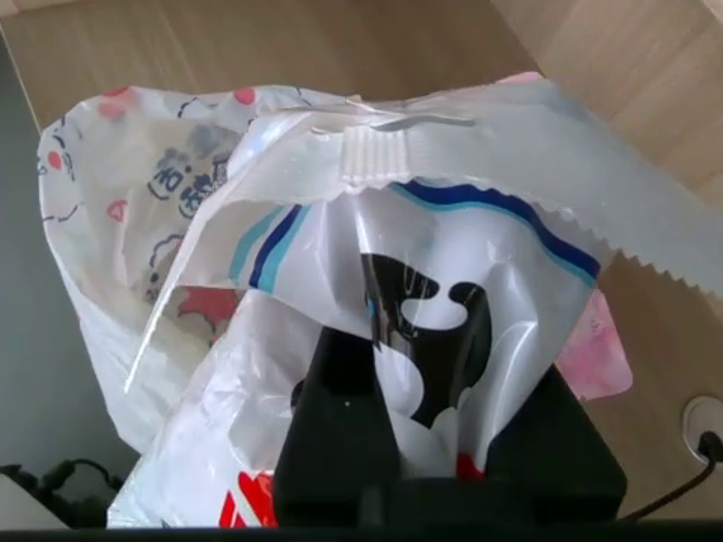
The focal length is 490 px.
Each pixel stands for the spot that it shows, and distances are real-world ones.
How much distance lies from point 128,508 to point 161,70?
0.423 m

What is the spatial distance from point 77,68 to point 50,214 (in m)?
0.248

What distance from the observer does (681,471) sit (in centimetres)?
40.4

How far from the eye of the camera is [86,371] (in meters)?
1.007

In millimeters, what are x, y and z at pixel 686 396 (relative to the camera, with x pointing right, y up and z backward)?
(286, -111, -426)

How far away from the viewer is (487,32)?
0.539 metres

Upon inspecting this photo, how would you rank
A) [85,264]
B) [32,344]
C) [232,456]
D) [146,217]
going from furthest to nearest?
[32,344]
[146,217]
[85,264]
[232,456]

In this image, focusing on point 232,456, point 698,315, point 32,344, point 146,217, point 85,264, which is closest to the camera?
point 232,456

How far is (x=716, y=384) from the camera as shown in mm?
435

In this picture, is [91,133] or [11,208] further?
[11,208]

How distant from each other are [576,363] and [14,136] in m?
1.359

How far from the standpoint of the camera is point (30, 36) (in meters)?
0.442

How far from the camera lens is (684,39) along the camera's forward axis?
1.293 feet

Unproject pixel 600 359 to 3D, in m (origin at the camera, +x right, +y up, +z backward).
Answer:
(0.115, -0.043, -0.235)

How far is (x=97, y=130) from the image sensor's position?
0.299 meters

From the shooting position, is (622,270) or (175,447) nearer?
(175,447)

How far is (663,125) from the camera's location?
0.434 meters

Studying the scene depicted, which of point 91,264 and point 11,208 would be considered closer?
point 91,264

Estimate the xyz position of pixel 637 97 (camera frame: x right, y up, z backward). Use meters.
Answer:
(0.253, 0.159, -0.445)

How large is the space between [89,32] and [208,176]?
210 mm

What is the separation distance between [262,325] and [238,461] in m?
0.028

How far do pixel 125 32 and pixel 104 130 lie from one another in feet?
0.706

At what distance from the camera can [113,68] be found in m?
0.442
